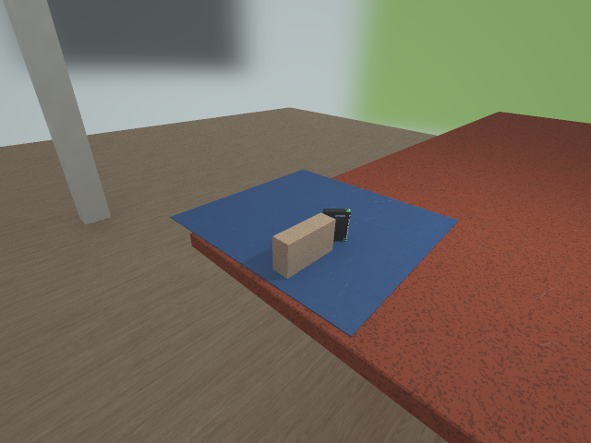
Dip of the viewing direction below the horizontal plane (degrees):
29 deg
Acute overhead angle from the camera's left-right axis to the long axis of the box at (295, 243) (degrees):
46 deg
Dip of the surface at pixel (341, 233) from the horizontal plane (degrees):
90 deg
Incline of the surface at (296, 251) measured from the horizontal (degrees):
90 deg
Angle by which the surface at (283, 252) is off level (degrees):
90 deg
